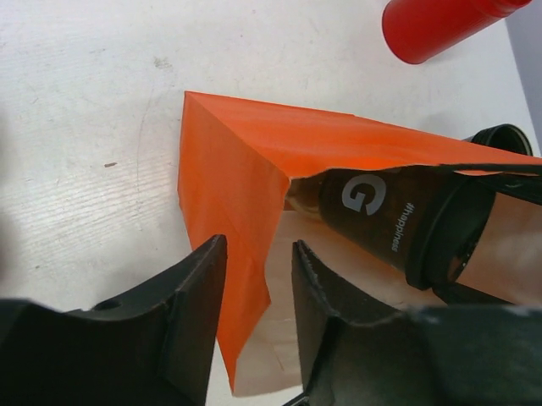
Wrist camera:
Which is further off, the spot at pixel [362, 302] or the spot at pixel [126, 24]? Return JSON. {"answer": "spot at pixel [126, 24]"}
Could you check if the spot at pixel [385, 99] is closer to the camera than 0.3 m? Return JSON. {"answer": false}
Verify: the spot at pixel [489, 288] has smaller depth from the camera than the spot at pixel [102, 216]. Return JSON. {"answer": true}
